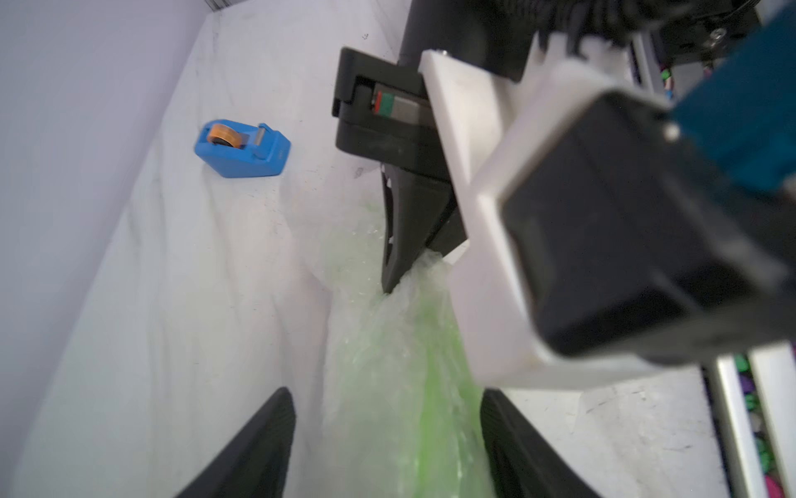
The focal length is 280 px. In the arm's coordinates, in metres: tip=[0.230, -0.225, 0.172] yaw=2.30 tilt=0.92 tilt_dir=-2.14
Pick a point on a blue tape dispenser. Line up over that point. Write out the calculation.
Blue tape dispenser: pixel (244, 151)
Where the gripper would land: (457, 384)
Offset right in the image ≈ -0.238 m
Offset up in the image ≈ 0.254 m
Image right, in the arm's axes = (cos(yaw), sin(yaw)) = (cos(2.30), sin(2.30)) = (-0.666, 0.746)
Image up, in the arm's axes = (-sin(yaw), cos(yaw)) = (-0.746, -0.666)
Move = offset right × image right + offset up × image up = -0.238 × (-0.666, 0.746) + 0.254 × (-0.746, -0.666) = (-0.031, -0.347) m
New position = tip + move = (0.230, -0.225) + (-0.031, -0.347) = (0.199, -0.572) m
Length of the move = √((-0.031)² + (-0.347)²) = 0.348 m
Lined up before the move (within 0.02 m)? 0.348 ≥ 0.02, so no
